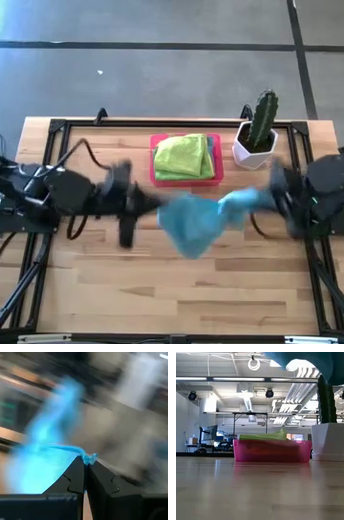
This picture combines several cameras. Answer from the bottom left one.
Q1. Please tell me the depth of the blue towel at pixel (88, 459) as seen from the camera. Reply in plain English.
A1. Along the camera's viewing axis, the blue towel at pixel (88, 459) is 0.10 m out.

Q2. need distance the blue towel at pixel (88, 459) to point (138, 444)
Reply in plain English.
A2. Point (138, 444) lies at a distance from the blue towel at pixel (88, 459) of about 2.15 m.

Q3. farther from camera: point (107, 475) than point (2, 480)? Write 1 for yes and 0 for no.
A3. 0

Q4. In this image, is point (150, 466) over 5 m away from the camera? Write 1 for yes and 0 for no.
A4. 0

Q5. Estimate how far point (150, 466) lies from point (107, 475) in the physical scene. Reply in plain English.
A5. Point (107, 475) and point (150, 466) are 2.23 m apart.

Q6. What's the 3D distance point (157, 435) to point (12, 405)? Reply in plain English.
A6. The segment joining point (157, 435) and point (12, 405) has a length of 1.95 m.

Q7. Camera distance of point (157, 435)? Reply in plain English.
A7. Measured from the camera, point (157, 435) is 2.08 m away.

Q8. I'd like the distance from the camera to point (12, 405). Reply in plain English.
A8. The estimated depth of point (12, 405) from the camera is 1.89 m.

